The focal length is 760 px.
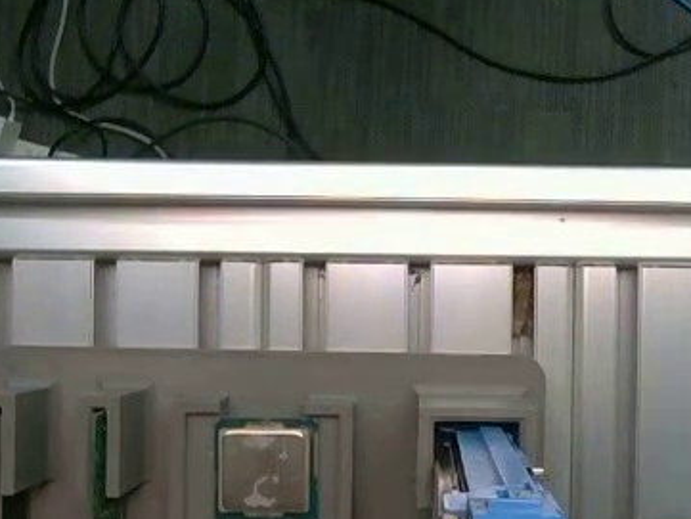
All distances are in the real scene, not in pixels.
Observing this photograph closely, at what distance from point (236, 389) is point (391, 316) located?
6.3 centimetres

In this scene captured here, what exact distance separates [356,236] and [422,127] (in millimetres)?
861

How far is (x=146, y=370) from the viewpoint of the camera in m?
0.287

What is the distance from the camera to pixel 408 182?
288mm

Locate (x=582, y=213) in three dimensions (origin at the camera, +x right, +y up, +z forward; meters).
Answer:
(0.091, 0.018, 0.283)

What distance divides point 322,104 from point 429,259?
34.95 inches

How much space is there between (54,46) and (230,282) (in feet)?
3.409

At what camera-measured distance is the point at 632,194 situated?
0.917 ft

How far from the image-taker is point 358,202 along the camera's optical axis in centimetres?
29.1

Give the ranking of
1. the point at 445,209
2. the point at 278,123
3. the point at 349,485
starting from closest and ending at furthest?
the point at 349,485
the point at 445,209
the point at 278,123

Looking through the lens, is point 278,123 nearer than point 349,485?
No

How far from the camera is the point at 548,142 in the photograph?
1.104 metres

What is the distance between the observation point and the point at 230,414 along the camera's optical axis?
27.8 centimetres

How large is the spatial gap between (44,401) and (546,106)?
3.141 feet

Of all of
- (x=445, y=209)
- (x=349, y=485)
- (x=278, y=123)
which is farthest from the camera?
(x=278, y=123)

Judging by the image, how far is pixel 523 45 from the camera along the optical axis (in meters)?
1.116

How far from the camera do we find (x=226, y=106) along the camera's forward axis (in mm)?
1162

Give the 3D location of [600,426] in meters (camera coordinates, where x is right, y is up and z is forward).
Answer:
(0.097, -0.063, 0.276)

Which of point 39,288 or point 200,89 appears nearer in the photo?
point 39,288

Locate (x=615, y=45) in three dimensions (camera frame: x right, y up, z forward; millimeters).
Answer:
(400, 319, 1101)

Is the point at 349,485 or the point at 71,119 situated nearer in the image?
the point at 349,485

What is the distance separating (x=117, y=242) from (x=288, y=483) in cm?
11.2

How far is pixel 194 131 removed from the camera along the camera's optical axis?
1166 millimetres
